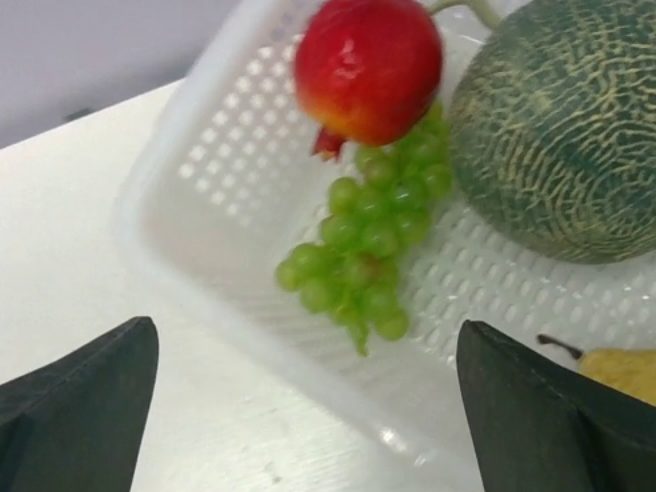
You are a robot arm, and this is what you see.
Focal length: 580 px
The arm sets a ruler down so it separates the grey-green melon from the red fruit near <368, 62>. Which side of the ruler is the grey-green melon on in the image, right or left?
Answer: right
Loading items starting from the right side of the image, is the grey-green melon loaded after or before the red fruit near <368, 62>?
Answer: before
